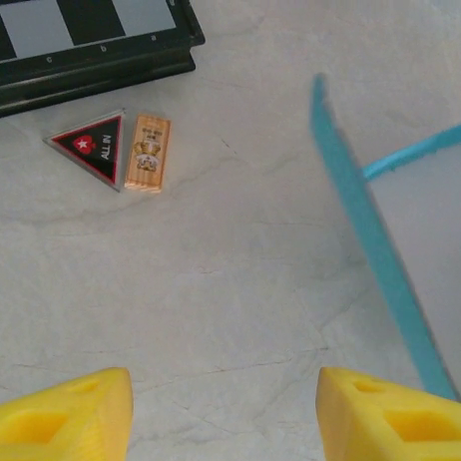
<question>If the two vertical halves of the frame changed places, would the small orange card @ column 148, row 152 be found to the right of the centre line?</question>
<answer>yes</answer>
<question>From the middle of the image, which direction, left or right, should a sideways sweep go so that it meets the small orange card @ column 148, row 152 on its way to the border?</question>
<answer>left</answer>
